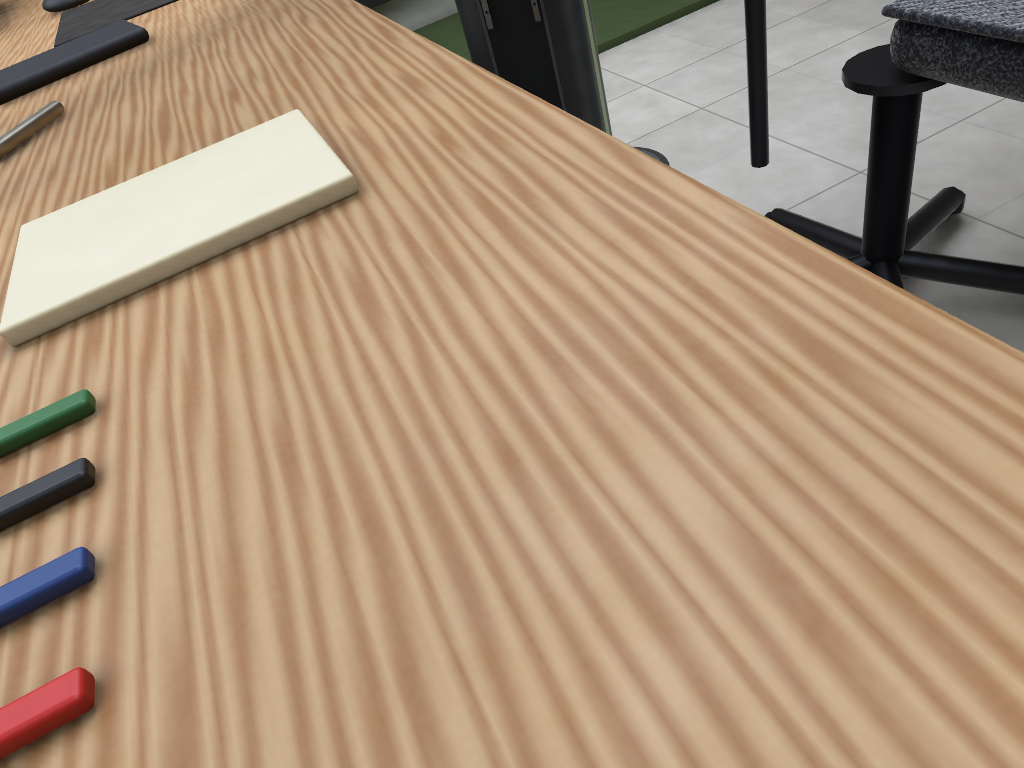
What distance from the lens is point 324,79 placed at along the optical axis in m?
0.715

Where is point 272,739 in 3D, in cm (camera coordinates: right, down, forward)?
(-7.3, 10.9, 22.4)

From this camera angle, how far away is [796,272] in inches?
12.71

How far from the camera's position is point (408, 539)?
268 mm

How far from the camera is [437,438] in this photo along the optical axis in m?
0.303

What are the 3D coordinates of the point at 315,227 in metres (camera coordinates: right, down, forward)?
(-0.128, -0.102, 0.478)

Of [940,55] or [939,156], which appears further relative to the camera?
[939,156]

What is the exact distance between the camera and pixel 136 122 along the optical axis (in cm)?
77.2

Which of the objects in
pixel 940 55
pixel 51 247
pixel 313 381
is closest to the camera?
pixel 313 381

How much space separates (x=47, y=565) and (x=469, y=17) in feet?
4.029

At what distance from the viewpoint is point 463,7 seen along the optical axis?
1276 millimetres

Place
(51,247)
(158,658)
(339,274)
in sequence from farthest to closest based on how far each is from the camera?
1. (51,247)
2. (339,274)
3. (158,658)

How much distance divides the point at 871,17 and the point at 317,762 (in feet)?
8.896

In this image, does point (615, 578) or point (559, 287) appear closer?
point (615, 578)

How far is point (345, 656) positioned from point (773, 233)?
0.264 m

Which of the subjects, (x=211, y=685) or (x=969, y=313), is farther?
(x=969, y=313)

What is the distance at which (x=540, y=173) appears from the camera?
0.454 m

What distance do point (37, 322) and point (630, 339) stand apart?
37.3cm

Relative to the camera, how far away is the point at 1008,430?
0.781 feet

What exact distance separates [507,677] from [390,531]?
0.076 m

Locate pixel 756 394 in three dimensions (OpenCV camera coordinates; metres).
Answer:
(0.092, 0.004, 0.277)

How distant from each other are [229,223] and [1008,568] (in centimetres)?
45.3

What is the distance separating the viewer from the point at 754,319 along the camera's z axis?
307mm
